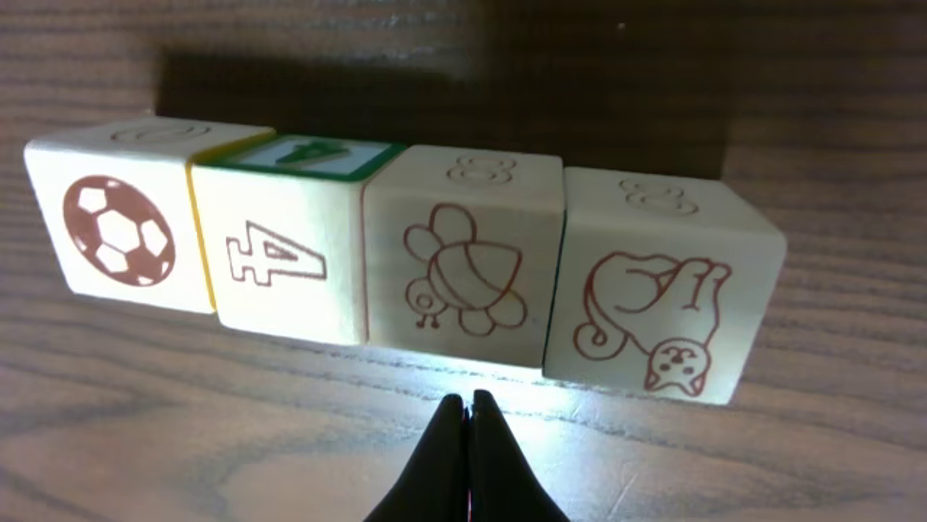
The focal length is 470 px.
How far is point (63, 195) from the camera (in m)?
0.08
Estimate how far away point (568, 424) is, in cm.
12.0
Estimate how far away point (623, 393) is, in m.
0.11
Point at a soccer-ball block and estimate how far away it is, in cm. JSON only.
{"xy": [118, 225], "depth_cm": 8.0}
